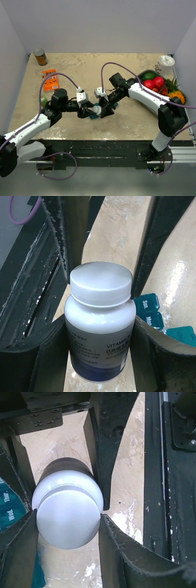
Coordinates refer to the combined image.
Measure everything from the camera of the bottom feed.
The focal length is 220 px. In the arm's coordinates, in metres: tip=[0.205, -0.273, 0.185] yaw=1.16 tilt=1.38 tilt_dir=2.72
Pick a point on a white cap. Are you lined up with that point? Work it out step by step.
White cap: at (67, 509)
Spot straight below the gripper: (68, 518)
Gap right in the picture ≈ -0.001 m
Gap up in the picture ≈ -0.001 m
Picture right, in the arm's axes = (cos(yaw), sin(yaw)) = (cos(1.16), sin(1.16)) = (0.399, 0.917)
Picture up, in the arm's axes = (-sin(yaw), cos(yaw)) = (-0.917, 0.399)
Move = gap right * picture right + gap up * picture up = -0.001 * (0.399, 0.917) + (-0.001) * (-0.917, 0.399) = (0.001, -0.001) m
New position = tip + move = (0.205, -0.273) + (0.001, -0.001) = (0.206, -0.274) m
Distance to move = sqrt(0.001^2 + (-0.001)^2) = 0.001 m
Lined up (within 0.02 m)? 0.001 < 0.02, so yes
